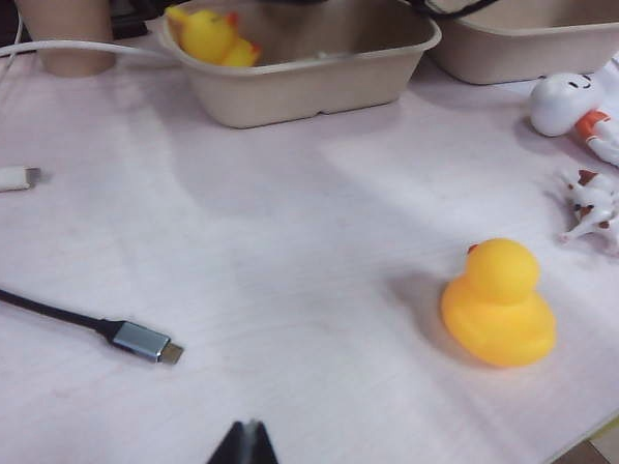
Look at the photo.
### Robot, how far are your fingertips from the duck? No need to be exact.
28 centimetres

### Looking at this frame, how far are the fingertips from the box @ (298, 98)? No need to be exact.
25 centimetres

